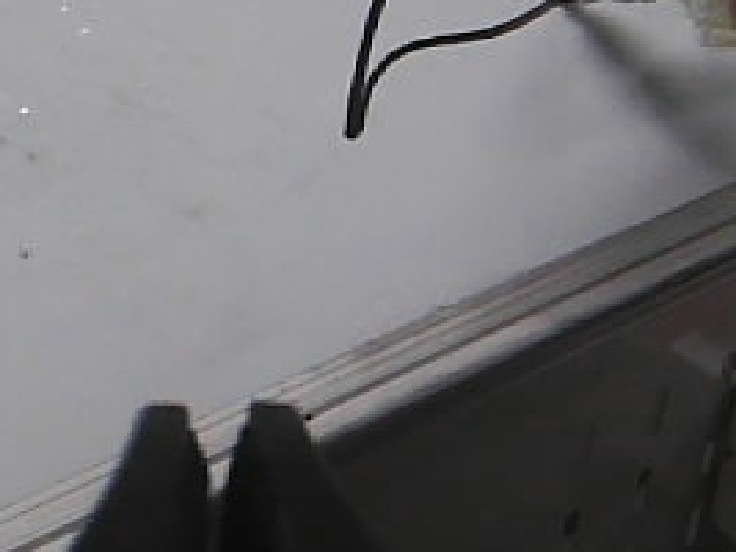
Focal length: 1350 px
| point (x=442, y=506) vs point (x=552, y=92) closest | point (x=552, y=92) |
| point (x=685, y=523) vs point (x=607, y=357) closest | point (x=607, y=357) |
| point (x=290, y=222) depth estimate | 35.7 cm |
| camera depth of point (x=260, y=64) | 36.5 cm |
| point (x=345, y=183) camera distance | 36.8 cm |
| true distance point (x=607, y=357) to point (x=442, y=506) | 8.1 cm |
